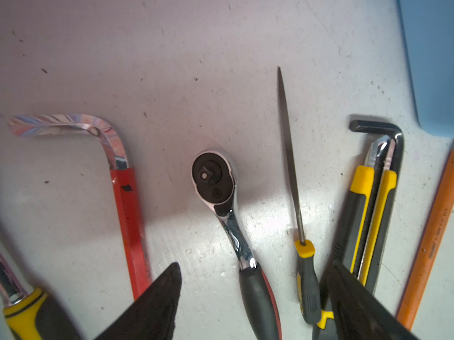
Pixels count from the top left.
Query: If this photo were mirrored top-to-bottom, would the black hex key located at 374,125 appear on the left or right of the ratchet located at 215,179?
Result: right
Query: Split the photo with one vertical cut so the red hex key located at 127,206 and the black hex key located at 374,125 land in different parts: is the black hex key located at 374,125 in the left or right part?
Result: right
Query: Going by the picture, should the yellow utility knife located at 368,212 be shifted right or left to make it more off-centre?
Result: right
